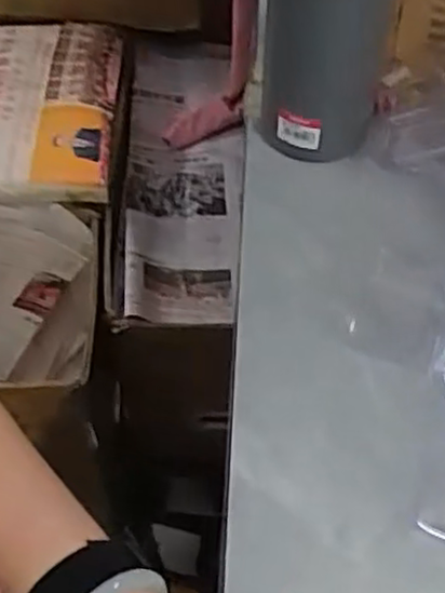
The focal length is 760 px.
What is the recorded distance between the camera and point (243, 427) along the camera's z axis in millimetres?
442

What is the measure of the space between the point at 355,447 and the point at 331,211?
194 mm

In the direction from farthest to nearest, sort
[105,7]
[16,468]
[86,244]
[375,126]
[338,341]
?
[105,7], [86,244], [375,126], [338,341], [16,468]

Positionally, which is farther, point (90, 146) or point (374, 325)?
point (90, 146)

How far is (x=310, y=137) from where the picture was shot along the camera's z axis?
0.57 m

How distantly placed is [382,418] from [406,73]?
29.7cm

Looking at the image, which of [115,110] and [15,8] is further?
[15,8]

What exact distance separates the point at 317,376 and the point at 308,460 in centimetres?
5.9

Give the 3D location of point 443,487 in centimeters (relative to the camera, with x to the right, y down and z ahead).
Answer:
(12.5, 10.7, 41.4)

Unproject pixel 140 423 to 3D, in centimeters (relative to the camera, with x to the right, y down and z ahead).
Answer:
(-12.2, 19.1, 112.7)

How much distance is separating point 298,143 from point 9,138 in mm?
589

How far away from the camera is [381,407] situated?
0.45m

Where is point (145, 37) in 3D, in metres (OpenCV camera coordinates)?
(-0.116, -0.392, 1.235)

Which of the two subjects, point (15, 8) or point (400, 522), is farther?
point (15, 8)

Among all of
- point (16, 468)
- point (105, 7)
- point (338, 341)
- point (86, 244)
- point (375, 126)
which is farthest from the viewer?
point (105, 7)

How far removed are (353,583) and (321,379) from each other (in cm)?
13.0

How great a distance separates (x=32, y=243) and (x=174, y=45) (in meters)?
0.43

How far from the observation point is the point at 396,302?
19.78 inches

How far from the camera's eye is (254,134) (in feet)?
2.01

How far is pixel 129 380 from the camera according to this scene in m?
1.04

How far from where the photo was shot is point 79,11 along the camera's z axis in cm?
122.2

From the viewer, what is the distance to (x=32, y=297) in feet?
3.63

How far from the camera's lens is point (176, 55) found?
1.25 m
